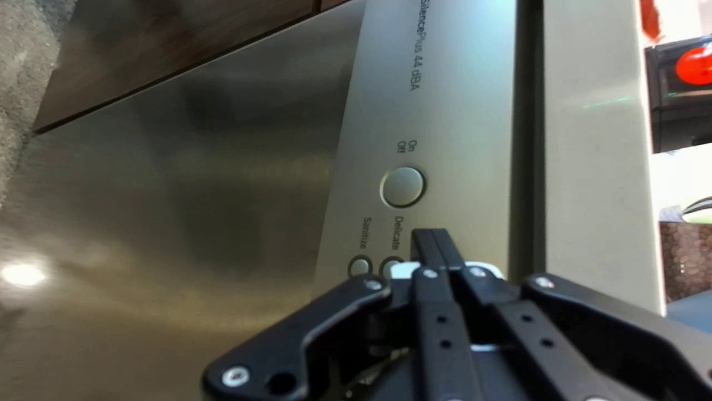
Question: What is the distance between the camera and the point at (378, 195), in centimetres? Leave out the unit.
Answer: 19.5

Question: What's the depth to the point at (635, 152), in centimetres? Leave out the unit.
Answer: 16.1

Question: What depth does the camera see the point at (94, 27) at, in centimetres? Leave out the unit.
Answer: 59.5

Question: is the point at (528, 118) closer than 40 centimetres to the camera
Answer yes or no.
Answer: Yes

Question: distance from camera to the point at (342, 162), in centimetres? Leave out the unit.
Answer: 21.2

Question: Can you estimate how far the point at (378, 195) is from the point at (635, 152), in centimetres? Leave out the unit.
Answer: 10.6

